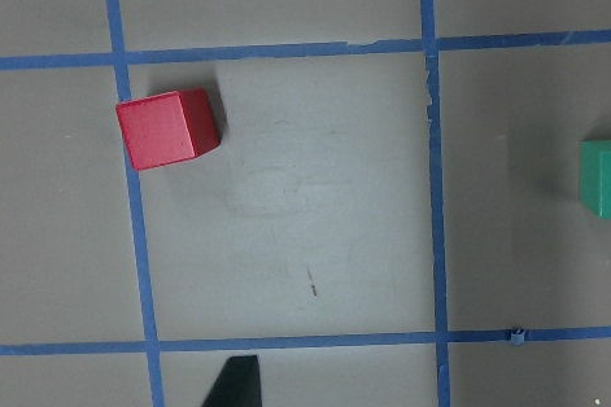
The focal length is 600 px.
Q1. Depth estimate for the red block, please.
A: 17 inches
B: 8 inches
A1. A

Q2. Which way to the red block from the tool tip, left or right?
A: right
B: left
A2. B

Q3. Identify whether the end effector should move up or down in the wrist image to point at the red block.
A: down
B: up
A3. B

